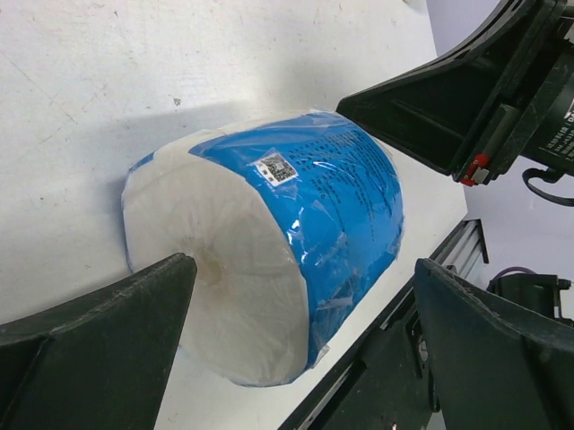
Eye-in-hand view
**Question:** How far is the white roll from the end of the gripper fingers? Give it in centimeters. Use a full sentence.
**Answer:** The gap from the gripper tips to the white roll is around 1.8 cm.

